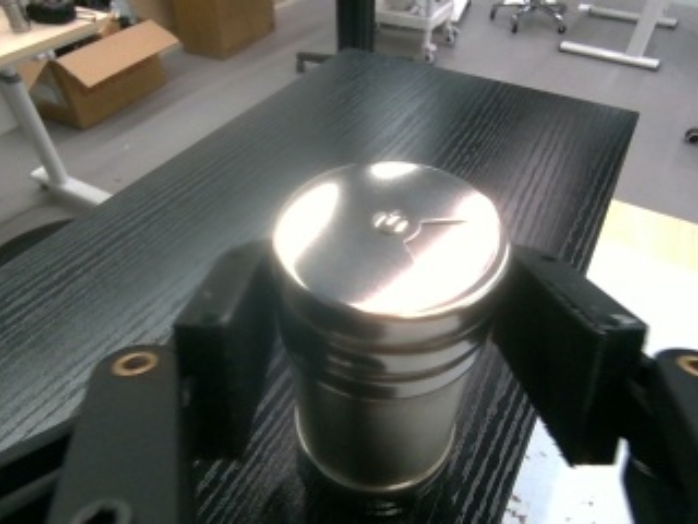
Question: Estimate depth: the spot at x=236, y=463. No need to be exact. Say it as you would aloud.
Answer: Thirteen centimetres

Question: What's the range from the camera to the spot at x=203, y=92? No need to be exact. Say it as you would aloud.
Answer: Two hundred twenty-one centimetres

Question: What distance is the spot at x=18, y=38 from the camera at? No need to be exact. Say it as you would aloud.
Answer: One hundred three centimetres

Question: Which is at less depth: the spot at x=265, y=496 or the spot at x=199, y=114?
Answer: The spot at x=265, y=496

Question: Give an estimate of the distance between the spot at x=199, y=114 and the spot at x=352, y=383. No need to be exact. Say it as you would aloud.
Answer: Two hundred twenty centimetres

